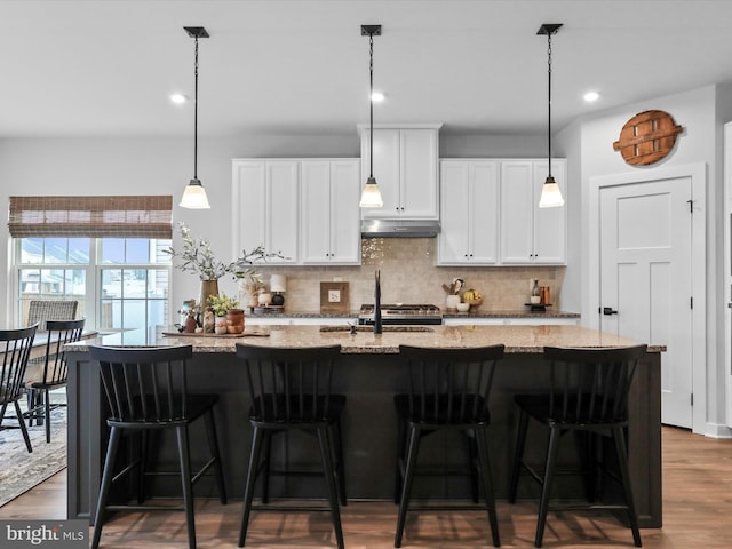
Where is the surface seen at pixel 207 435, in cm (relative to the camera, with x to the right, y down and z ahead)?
(-82, 84, 269)

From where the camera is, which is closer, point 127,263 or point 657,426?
point 657,426

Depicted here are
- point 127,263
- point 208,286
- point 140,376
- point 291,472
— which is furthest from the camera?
point 127,263

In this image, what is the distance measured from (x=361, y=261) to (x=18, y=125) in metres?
3.52

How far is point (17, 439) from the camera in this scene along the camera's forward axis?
376cm

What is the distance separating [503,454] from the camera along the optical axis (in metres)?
2.70

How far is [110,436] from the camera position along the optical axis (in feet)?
7.82

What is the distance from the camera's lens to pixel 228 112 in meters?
4.52

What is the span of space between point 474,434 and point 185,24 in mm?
2737

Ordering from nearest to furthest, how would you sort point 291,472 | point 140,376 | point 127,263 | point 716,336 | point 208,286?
1. point 140,376
2. point 291,472
3. point 208,286
4. point 716,336
5. point 127,263

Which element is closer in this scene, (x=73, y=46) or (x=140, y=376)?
(x=140, y=376)

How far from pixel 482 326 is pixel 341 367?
3.70ft

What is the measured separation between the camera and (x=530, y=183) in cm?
491

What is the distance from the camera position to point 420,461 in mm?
2697

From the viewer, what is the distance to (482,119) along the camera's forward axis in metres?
4.73

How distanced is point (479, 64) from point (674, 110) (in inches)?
68.2

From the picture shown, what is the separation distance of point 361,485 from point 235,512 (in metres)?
0.65

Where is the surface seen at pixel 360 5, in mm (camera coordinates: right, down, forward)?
(-27, -1439, 2756)

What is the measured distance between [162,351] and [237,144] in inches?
140

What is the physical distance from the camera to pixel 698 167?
3912mm

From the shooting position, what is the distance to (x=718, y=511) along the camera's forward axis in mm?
2639

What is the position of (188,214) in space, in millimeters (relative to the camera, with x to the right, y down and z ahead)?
(-1822, -615, 5285)

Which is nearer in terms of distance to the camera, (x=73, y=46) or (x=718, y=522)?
(x=718, y=522)
